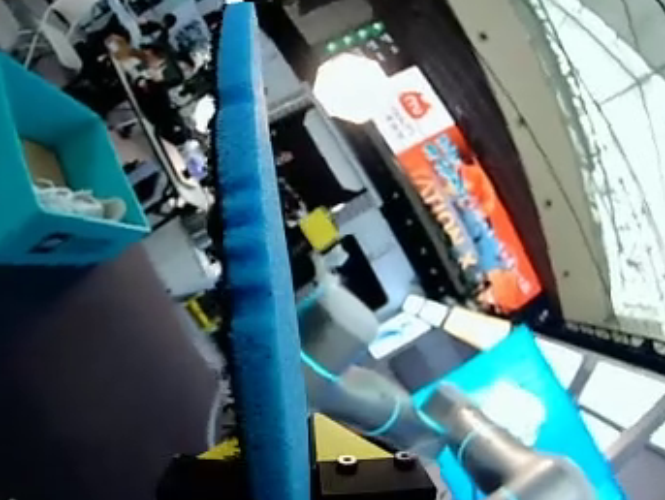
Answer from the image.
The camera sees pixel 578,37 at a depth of 12.7ft.
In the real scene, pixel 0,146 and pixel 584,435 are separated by 6.7ft, point to point.
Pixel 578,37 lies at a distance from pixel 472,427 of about 17.0ft.
